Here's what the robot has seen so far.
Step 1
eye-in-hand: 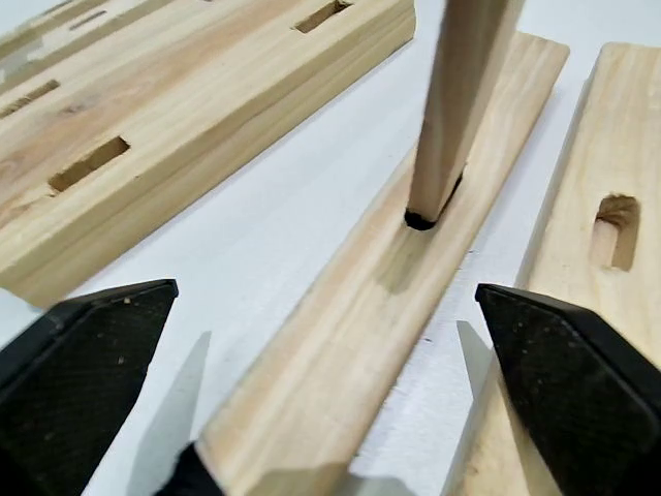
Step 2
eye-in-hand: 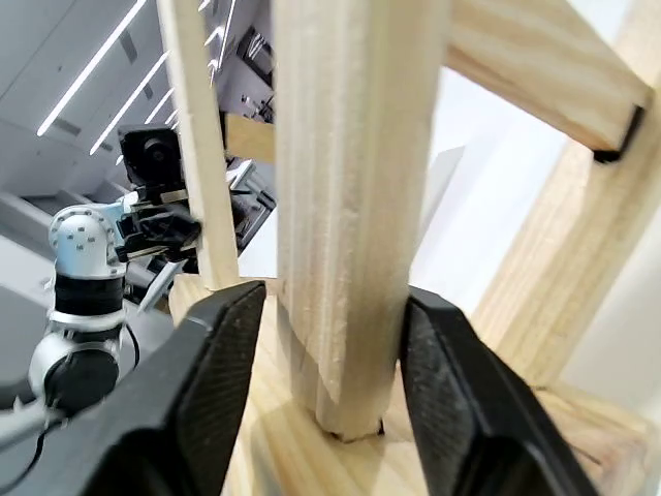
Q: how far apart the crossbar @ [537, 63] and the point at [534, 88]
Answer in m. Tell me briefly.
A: I get 0.007 metres.
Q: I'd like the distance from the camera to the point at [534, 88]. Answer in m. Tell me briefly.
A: 0.098 metres from the camera.
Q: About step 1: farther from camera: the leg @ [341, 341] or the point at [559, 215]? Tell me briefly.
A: The point at [559, 215] is the farther one.
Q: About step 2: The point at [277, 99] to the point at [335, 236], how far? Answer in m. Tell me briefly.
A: My estimate is 0.044 metres.
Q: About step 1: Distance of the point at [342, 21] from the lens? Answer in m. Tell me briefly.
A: Roughly 0.195 metres from the viewpoint.
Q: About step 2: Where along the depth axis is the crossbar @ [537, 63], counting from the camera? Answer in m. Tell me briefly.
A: Close to 0.096 metres.
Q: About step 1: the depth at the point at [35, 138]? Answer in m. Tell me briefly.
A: Roughly 0.166 metres from the viewpoint.
